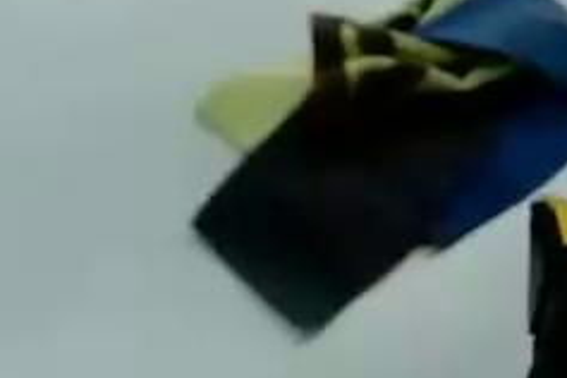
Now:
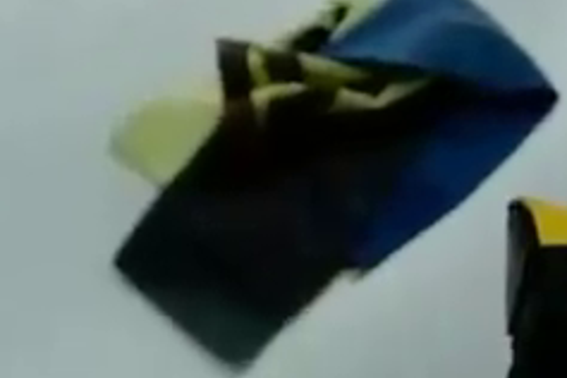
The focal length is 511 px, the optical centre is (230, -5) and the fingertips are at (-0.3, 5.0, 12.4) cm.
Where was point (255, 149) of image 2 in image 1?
[343, 120]
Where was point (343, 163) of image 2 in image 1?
[425, 142]
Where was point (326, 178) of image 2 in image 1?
[408, 154]
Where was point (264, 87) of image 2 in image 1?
[356, 58]
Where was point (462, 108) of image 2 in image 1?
[541, 100]
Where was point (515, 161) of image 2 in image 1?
out of view
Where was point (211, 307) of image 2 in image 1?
[287, 274]
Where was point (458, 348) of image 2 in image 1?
[515, 333]
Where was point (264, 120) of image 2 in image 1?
[355, 90]
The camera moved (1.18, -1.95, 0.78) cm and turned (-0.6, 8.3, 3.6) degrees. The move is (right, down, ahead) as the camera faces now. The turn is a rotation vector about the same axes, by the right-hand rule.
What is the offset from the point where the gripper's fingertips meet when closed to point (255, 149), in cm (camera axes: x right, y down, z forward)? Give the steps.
In image 1: (343, 120)
Lens distortion: small
With the camera's turn undone = (343, 120) rotated by (0.6, -8.3, -3.6) degrees = (274, 107)
Disparity in y = 107 − 149 = -42 px
Pixels from centre = 107 − (-5) = 112 px
Depth = (focal length × move down − pixels from centre × move ahead) / disparity = (511 × (-1.95) − 112 × 0.78) / (-42) = (-996.45 − 87.36) / (-42) = -1083.81 / (-42) = 25.8 cm
Right of the camera ≈ 1.3 cm
Down from the camera ≈ 8.0 cm
Offset = (right, down, depth) − fingertips = (1.3, 8.0, 25.8) − (-0.3, 5.0, 12.4) = (1.6, 3.0, 13.4) cm
Between the fingers? no
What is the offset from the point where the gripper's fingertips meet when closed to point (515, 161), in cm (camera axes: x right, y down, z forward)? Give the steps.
In image 1: out of view, so can't triangulate
Depth by eye ≈ 26.8 cm
Right of the camera ≈ 17.6 cm
Down from the camera ≈ 10.2 cm
Offset = (right, down, depth) − fingertips = (17.6, 10.2, 26.8) − (-0.3, 5.0, 12.4) = (17.9, 5.2, 14.4) cm
Between the fingers? no
